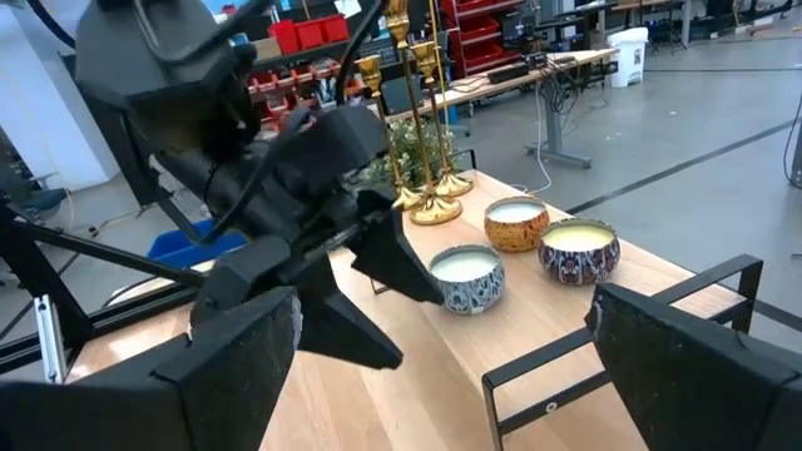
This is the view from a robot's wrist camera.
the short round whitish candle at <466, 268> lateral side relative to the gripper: right
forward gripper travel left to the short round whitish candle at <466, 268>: 21cm
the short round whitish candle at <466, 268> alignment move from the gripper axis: right 4cm, then down 10cm
